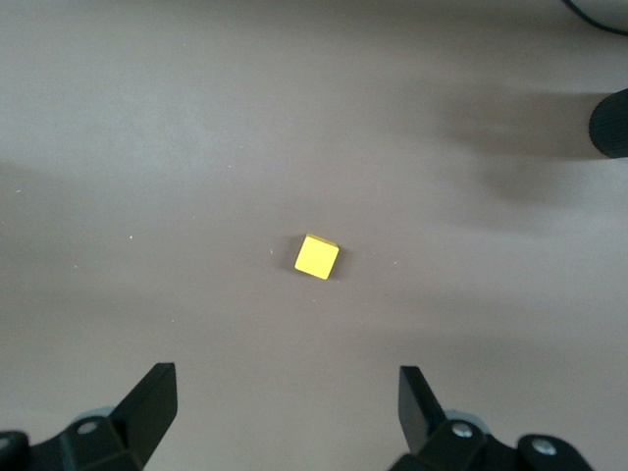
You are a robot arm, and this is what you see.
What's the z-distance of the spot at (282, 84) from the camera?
56.1 centimeters.
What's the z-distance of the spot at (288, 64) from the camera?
55.8 centimeters.
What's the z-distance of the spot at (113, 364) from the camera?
61.2 centimeters.
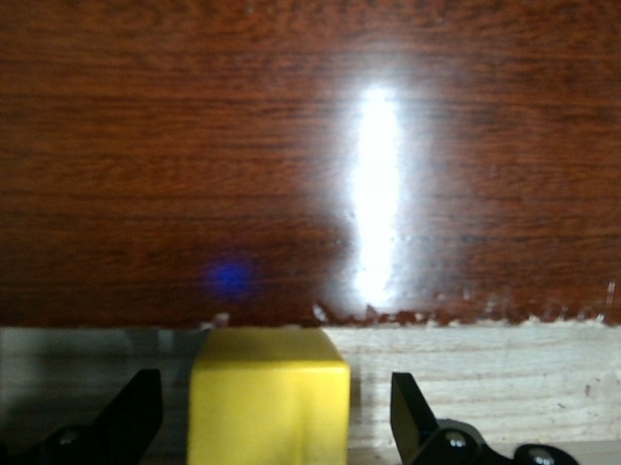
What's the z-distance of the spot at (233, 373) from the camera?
11.8 centimeters.
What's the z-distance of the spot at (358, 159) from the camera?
8.8 centimeters.
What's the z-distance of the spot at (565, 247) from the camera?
9.4 centimeters.
